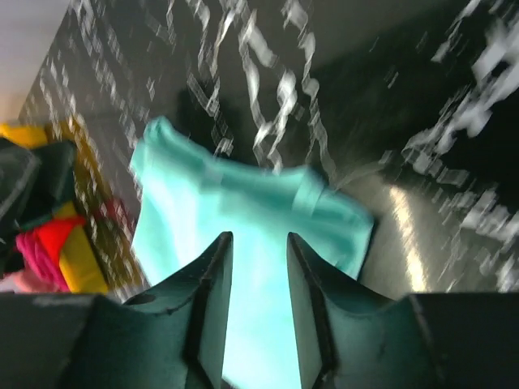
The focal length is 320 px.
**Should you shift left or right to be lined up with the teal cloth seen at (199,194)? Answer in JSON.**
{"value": "left"}

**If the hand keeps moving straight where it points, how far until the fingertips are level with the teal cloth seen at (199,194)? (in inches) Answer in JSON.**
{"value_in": 2.8}

